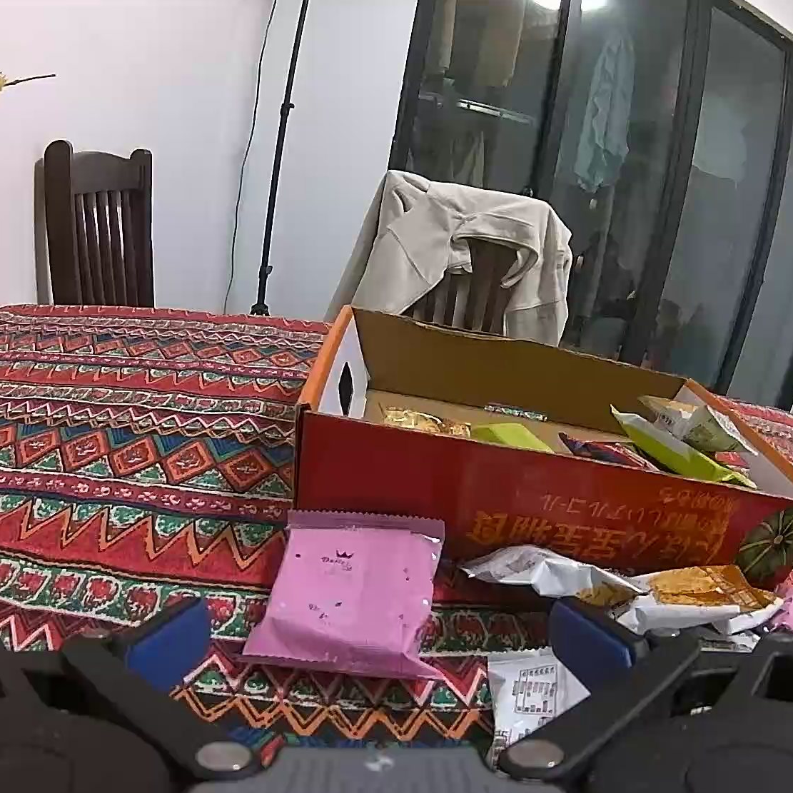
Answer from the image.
Suppose the image is mirrored across its vertical midline. Is the red cardboard box near (637, 521) then right or left of centre?
Left
The red cardboard box near (637, 521) sits toward which compass direction, east or west, if this photo was taken with the camera level and looking north?
East
